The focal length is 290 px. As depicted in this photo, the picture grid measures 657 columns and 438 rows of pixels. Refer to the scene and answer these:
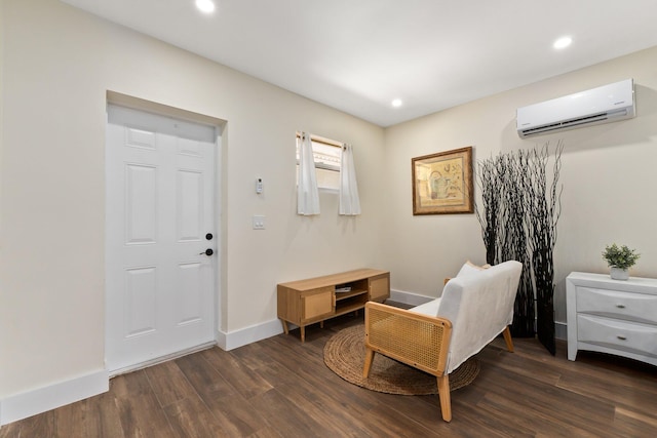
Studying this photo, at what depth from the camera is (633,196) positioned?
255cm

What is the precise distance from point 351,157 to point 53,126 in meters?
2.88

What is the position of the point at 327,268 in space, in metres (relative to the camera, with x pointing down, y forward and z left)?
(0.62, 3.62, 0.01)

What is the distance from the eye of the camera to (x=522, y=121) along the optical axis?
9.84 feet

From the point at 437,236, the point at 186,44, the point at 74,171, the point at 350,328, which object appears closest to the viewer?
the point at 74,171

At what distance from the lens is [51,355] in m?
1.85

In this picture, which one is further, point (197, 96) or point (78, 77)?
point (197, 96)

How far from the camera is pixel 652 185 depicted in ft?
8.11

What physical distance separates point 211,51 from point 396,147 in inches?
109

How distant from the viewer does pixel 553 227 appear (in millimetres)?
2922

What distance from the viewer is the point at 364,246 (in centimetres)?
414

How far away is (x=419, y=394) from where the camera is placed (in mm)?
1962

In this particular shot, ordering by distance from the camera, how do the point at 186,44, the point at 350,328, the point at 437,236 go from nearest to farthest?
the point at 186,44, the point at 350,328, the point at 437,236

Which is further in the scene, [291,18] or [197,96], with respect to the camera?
[197,96]

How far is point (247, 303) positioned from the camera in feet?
9.28

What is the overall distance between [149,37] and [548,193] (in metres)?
3.93

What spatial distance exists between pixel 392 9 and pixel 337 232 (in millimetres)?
2410

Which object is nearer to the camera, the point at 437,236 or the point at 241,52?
the point at 241,52

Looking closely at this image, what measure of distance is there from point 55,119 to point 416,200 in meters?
3.75

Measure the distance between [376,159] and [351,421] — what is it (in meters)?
3.44

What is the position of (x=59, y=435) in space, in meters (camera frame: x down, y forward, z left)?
(1.20, 1.60, 1.49)

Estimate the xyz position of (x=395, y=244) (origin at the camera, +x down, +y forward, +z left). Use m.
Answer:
(0.39, 4.36, -1.01)

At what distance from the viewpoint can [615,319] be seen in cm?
226
